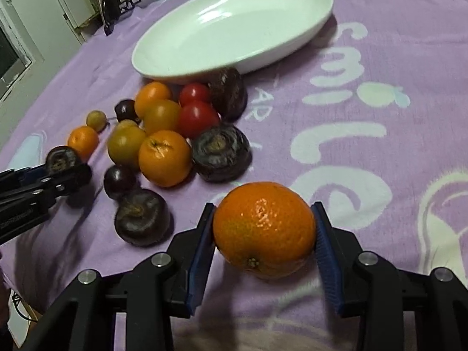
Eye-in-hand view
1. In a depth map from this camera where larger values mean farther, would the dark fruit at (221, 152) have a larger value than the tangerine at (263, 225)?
Yes
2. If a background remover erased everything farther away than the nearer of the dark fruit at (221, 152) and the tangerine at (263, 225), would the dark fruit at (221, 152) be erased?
Yes
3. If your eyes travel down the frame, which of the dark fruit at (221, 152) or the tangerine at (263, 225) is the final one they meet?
The tangerine
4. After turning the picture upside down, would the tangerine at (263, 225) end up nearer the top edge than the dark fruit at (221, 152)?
Yes
